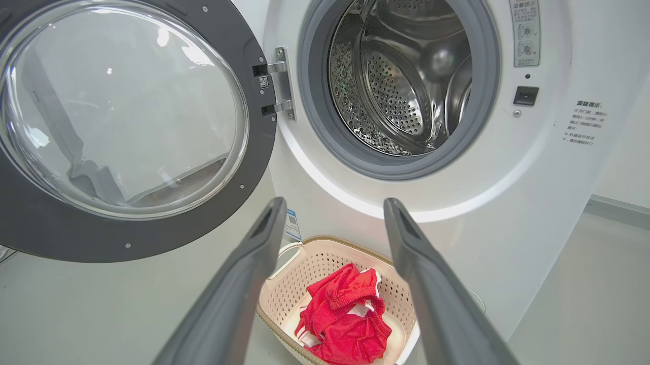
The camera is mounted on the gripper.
estimated depth of pixel column 403, row 236 ... 9 centimeters.
range to the perforated steel drum @ column 401, row 92 ... 71 centimeters.
measured depth of pixel column 545, row 23 ... 23 centimeters.
camera range to pixel column 444, row 91 ... 62 centimeters.
greater camera distance (pixel column 451, row 24, pixel column 550, row 33) ... Pixel column 451, row 24.
camera-to-pixel column 112, row 14 distance ... 27 centimeters.
